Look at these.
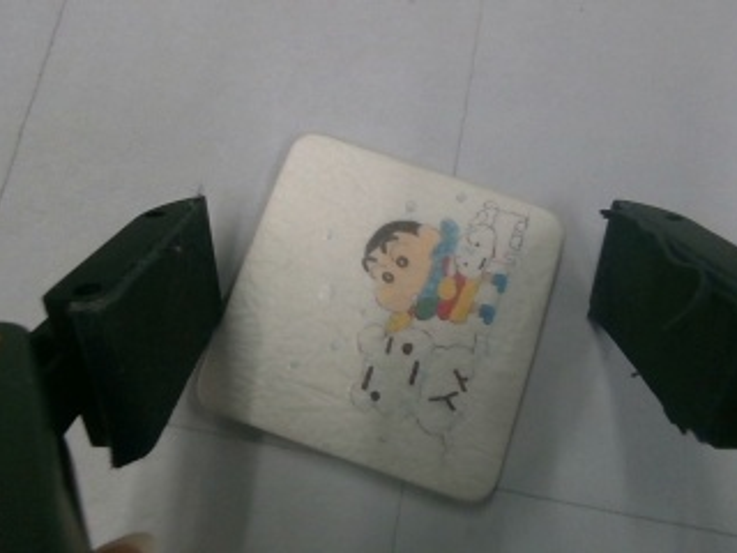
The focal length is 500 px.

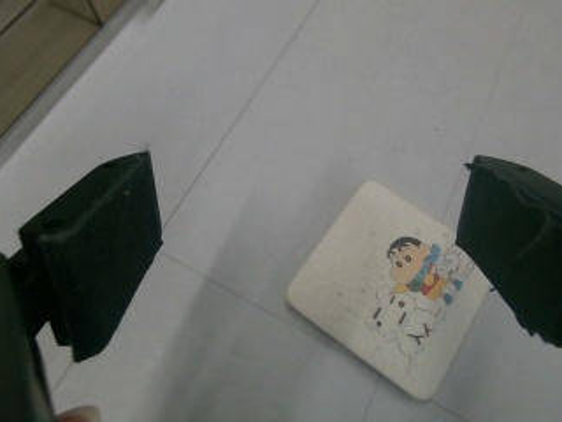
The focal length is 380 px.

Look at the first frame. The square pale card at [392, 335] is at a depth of 10.0 cm.
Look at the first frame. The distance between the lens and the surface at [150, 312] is 6.7 cm.
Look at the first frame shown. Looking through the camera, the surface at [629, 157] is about 10.7 cm away.
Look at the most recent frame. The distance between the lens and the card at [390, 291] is 13.6 cm.
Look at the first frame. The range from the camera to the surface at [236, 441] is 9.8 cm.
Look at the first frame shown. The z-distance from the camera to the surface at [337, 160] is 10.5 cm.
